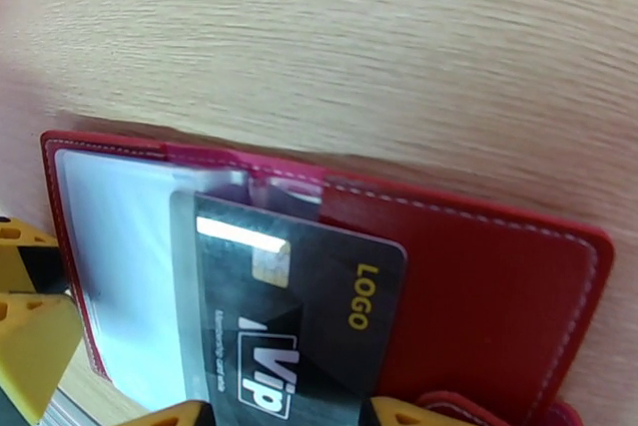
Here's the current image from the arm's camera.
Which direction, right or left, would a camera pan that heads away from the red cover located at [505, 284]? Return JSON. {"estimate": "left"}
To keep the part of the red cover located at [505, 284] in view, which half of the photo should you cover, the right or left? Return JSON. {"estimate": "left"}
